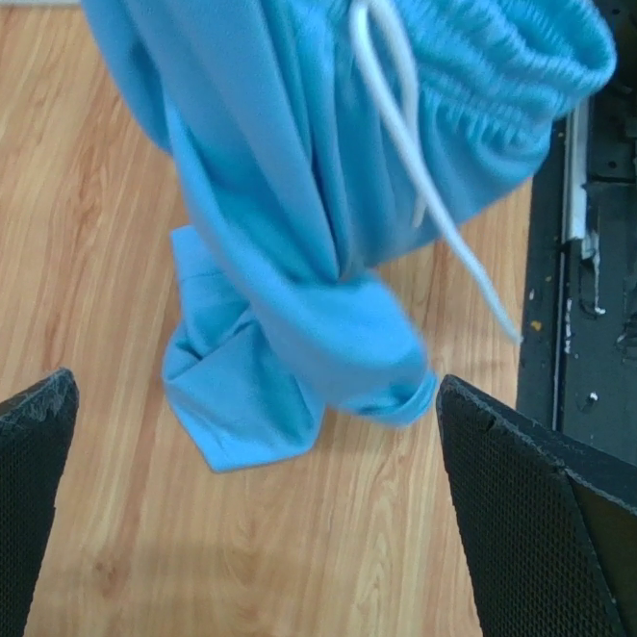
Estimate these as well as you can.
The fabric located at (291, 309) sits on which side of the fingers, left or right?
Right!
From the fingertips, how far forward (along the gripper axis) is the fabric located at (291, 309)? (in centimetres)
11.4 cm in the pointing direction.
